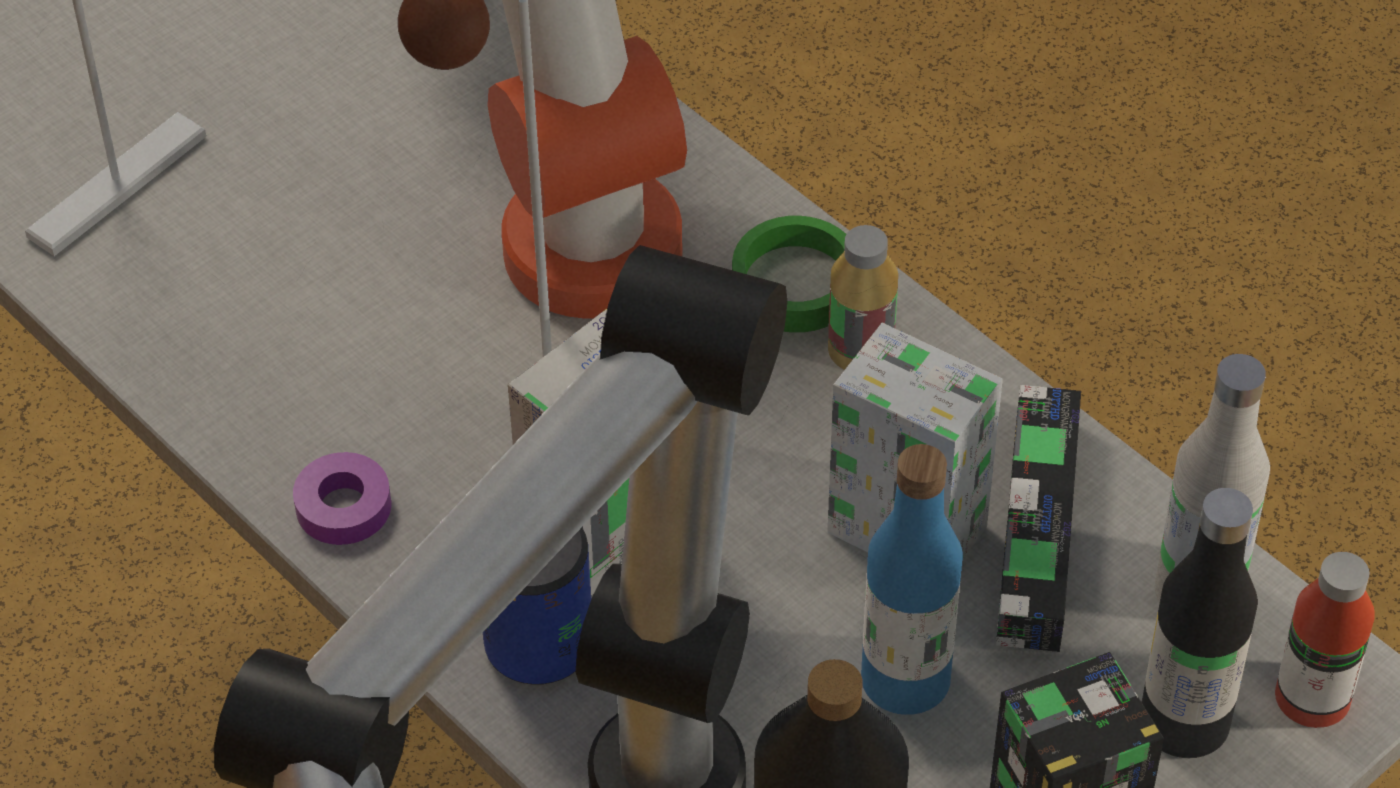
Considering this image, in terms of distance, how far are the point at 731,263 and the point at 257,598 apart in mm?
1040

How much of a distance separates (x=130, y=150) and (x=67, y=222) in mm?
84

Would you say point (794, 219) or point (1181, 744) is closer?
point (1181, 744)

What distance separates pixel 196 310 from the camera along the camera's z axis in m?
2.294

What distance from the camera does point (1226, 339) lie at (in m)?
3.404

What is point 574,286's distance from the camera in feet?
7.418

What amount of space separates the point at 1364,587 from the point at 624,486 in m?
0.486

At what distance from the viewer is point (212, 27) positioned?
8.153ft

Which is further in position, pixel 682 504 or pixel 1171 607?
pixel 1171 607

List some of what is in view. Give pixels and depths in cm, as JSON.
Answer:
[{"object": "bottle", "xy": [1326, 643], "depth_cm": 198.3}]

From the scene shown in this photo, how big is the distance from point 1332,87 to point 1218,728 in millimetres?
1773

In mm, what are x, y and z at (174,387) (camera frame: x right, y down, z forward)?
(-379, -5, 2248)

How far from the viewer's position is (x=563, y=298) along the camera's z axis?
226.9cm

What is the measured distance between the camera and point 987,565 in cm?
214.1

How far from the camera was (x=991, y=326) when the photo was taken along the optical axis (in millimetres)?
3419

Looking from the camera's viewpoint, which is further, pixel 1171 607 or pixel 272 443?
pixel 272 443

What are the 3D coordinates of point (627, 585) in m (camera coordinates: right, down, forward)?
(-0.043, 0.114, 1.852)

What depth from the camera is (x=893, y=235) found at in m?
3.505
